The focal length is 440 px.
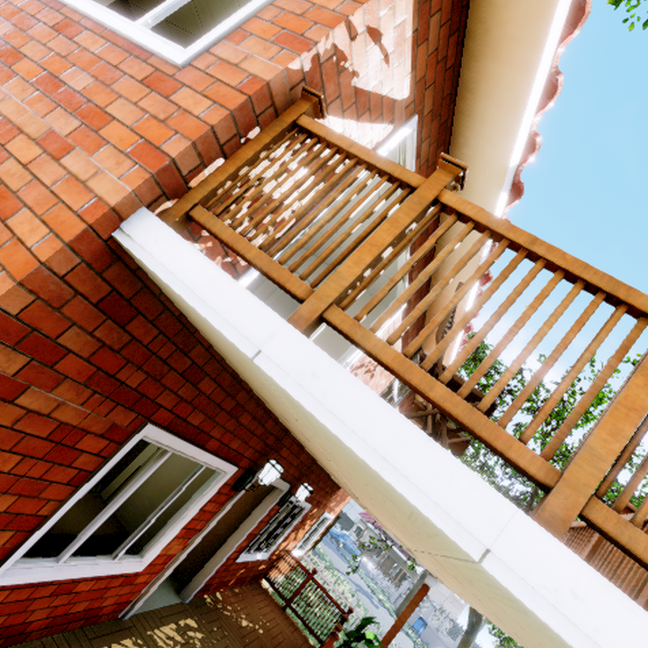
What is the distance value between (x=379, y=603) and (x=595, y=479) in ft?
119

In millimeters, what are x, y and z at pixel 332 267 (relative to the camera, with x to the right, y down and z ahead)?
(38, -241, 1890)

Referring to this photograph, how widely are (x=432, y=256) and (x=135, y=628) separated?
5728 millimetres

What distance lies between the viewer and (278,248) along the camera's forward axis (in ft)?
6.49

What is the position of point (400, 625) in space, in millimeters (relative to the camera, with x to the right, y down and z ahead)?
(1625, 6395, 9046)

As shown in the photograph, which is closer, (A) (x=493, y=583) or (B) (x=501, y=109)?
(A) (x=493, y=583)

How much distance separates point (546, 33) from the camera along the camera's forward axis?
9.54 feet

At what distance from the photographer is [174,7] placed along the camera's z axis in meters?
2.78

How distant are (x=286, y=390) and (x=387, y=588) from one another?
4736 cm

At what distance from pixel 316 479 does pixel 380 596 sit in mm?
32743

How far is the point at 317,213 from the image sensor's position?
6.71 ft

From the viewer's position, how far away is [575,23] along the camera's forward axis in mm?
3061

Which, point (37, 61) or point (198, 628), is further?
point (198, 628)

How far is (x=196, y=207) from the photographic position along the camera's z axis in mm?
2137

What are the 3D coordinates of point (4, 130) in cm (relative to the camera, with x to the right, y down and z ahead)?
(-172, -104, 237)

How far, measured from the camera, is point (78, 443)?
2.71m

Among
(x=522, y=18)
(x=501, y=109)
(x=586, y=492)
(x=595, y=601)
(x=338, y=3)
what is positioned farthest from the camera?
(x=501, y=109)

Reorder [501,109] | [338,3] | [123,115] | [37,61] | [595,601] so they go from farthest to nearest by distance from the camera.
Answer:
[501,109], [37,61], [338,3], [123,115], [595,601]

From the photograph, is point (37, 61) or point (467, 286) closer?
point (467, 286)

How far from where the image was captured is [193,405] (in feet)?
11.3

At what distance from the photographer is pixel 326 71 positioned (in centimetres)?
249

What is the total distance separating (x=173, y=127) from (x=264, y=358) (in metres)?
1.33

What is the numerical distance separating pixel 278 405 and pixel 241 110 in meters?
1.66
